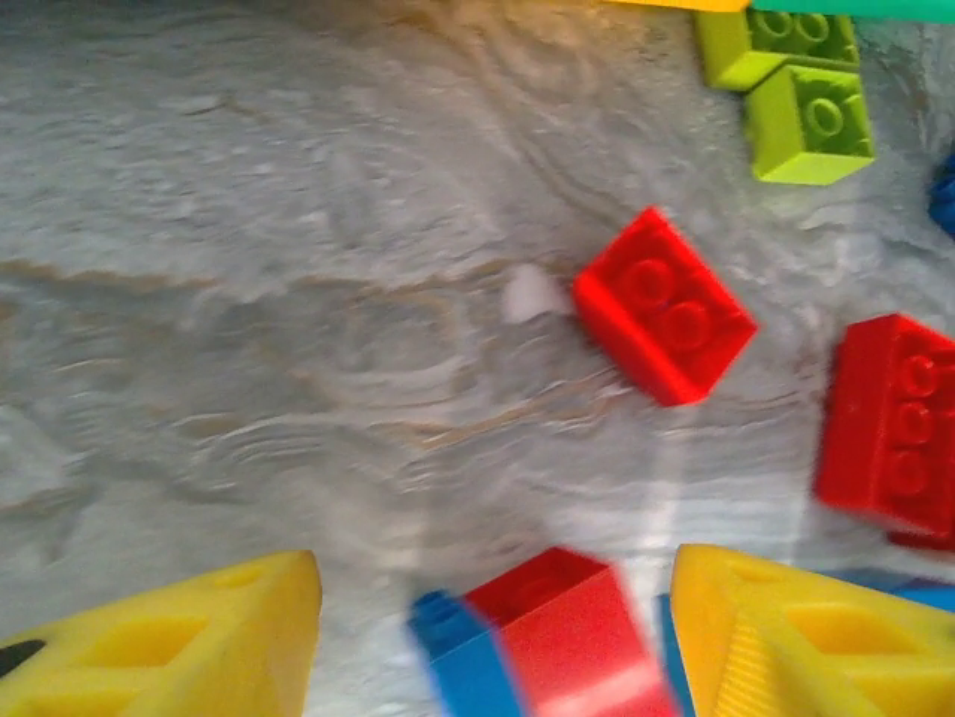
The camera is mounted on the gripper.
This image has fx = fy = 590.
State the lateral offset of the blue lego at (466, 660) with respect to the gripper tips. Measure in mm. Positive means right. -5
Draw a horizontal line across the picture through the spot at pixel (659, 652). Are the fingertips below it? no
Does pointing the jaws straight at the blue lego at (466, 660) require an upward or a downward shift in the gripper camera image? down
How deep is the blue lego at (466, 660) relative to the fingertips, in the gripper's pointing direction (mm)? 13
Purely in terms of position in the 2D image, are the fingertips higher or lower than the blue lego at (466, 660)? higher
